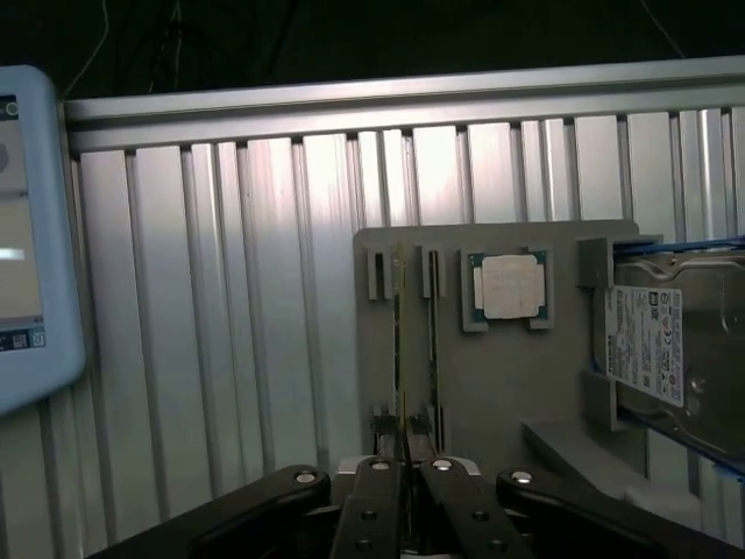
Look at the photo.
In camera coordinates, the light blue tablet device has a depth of 0.29 m.
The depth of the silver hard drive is 0.22 m.
